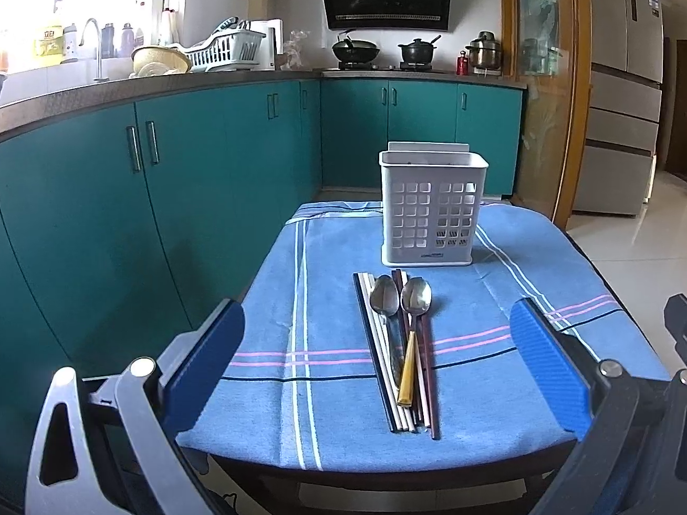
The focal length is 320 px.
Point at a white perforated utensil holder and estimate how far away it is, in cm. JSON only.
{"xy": [432, 211], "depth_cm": 43.0}
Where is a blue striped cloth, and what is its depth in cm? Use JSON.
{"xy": [323, 337], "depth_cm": 33.0}
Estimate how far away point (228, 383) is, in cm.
25.9
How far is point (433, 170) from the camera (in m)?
0.40
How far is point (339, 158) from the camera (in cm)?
205.1
